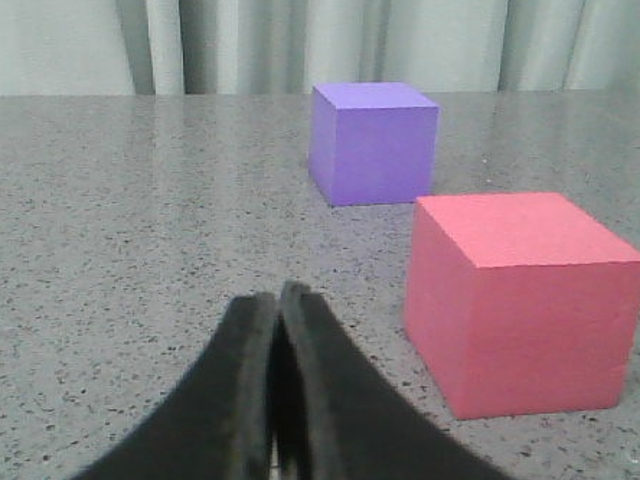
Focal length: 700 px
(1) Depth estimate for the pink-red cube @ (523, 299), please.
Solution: 236 mm.
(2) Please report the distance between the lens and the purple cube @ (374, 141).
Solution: 401 mm.
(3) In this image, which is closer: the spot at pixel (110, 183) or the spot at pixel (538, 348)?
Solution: The spot at pixel (538, 348).
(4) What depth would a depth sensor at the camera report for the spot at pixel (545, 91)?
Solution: 694 mm.
